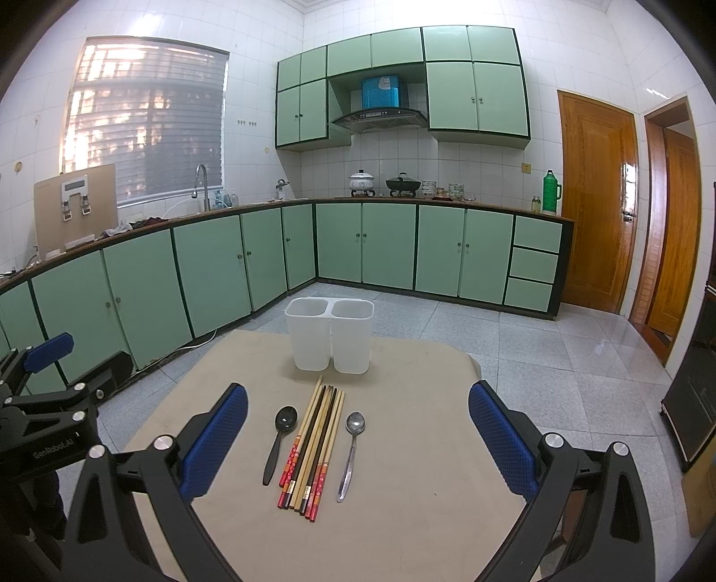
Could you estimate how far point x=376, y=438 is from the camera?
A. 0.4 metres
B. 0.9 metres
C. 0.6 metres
A. 0.4 metres
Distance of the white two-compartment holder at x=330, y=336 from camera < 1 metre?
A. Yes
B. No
A. Yes
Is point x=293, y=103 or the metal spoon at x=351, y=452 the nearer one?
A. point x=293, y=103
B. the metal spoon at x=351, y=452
B. the metal spoon at x=351, y=452
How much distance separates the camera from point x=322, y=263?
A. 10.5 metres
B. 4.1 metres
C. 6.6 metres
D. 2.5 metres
D. 2.5 metres
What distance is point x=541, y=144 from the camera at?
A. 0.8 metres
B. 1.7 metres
B. 1.7 metres
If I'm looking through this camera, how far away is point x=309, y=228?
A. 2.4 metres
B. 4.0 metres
A. 2.4 metres
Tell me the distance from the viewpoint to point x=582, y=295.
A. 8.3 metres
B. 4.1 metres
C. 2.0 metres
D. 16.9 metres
C. 2.0 metres
